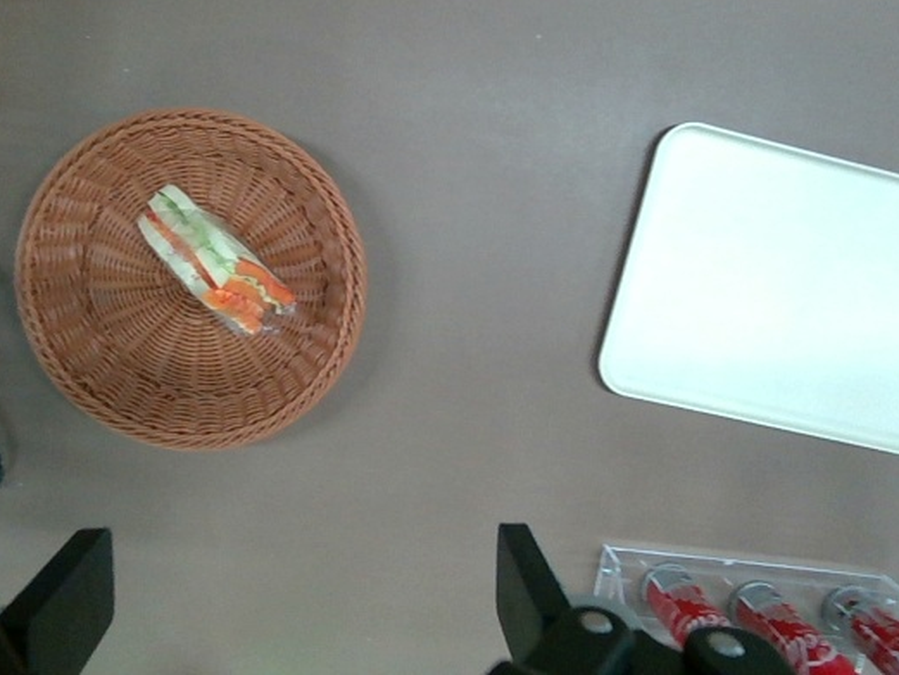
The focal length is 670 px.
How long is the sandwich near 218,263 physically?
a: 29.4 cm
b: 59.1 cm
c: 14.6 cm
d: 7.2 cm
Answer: c
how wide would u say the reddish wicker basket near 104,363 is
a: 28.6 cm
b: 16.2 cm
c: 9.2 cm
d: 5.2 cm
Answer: a
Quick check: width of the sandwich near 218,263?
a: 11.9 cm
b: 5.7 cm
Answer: b
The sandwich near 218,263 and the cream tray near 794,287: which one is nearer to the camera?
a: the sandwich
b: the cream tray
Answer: a
